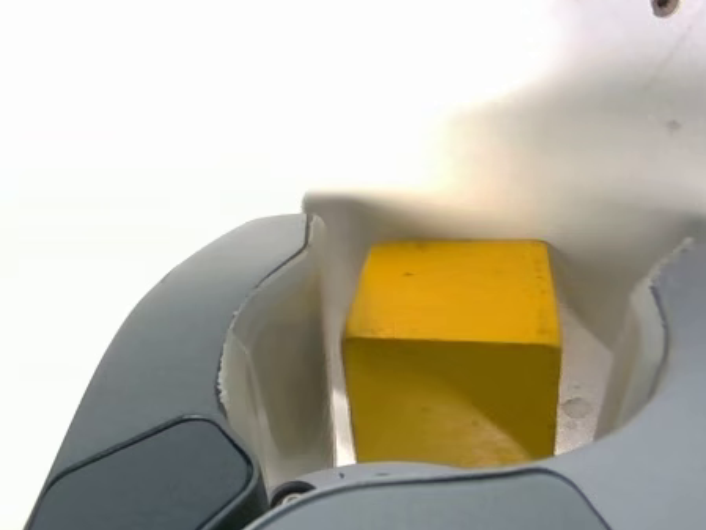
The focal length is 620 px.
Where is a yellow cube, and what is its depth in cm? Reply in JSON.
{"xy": [453, 348], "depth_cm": 11.0}
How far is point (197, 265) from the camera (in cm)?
10.1
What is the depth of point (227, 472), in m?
0.068
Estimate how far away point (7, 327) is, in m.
0.196
